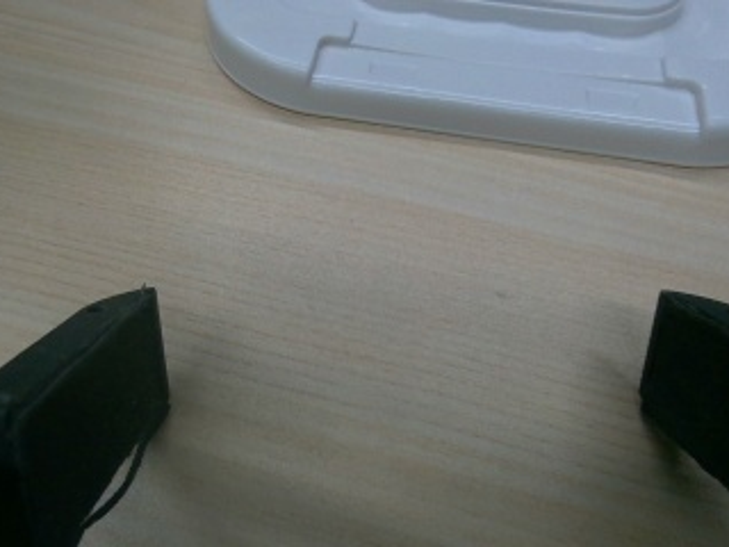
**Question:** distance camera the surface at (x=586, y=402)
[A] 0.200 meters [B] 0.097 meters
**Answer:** [B] 0.097 meters

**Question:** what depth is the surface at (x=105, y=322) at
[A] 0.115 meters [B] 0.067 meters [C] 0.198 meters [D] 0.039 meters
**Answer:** [B] 0.067 meters

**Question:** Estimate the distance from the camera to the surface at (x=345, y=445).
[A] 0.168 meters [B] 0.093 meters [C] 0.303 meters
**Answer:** [B] 0.093 meters

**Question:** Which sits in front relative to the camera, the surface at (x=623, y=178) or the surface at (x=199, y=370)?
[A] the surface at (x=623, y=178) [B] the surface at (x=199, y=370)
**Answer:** [B] the surface at (x=199, y=370)

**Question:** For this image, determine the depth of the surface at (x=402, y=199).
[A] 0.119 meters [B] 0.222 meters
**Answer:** [A] 0.119 meters

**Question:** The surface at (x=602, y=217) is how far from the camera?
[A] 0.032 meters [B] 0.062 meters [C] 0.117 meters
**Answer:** [C] 0.117 meters

